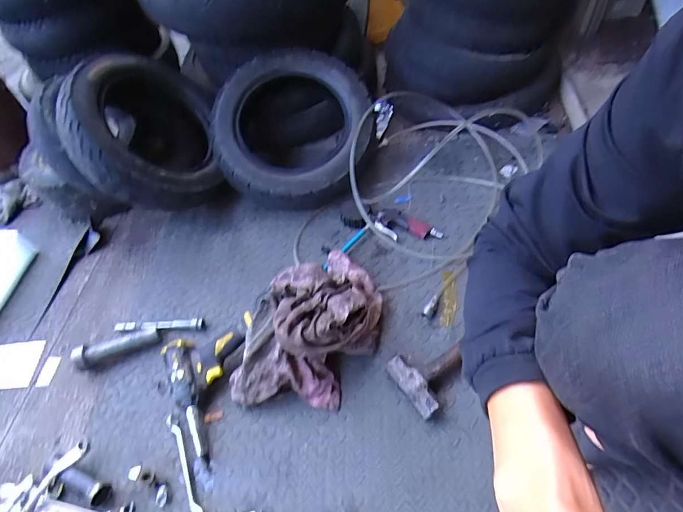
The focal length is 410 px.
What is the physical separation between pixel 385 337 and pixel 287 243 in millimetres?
328

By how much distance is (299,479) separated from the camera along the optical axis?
2.115ft

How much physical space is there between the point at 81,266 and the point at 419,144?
894 millimetres

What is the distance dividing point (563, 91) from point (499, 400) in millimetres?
850

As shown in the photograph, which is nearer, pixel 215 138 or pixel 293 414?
pixel 293 414

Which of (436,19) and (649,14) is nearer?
(436,19)

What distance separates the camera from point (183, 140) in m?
1.19

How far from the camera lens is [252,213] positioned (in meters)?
0.98

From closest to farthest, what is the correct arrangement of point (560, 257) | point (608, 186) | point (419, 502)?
point (608, 186) → point (560, 257) → point (419, 502)

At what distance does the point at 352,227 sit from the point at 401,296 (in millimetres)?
206

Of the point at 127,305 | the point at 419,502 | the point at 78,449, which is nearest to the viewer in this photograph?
the point at 419,502

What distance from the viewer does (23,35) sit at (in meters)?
1.02

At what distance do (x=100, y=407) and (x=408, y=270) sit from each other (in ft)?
2.13

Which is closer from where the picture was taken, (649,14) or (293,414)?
(293,414)

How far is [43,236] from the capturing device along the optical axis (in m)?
1.04

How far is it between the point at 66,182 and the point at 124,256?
0.21 m

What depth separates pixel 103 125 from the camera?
795 millimetres

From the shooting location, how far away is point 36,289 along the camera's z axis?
949mm

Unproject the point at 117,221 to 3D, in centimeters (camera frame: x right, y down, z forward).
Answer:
(-60.6, -9.3, 107.7)

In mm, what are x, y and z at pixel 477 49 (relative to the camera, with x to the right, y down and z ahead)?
(291, -444, 888)

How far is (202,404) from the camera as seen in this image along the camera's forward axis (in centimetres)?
74.1

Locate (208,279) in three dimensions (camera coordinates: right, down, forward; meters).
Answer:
(-0.304, 0.055, 0.917)

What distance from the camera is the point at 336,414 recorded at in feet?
2.29
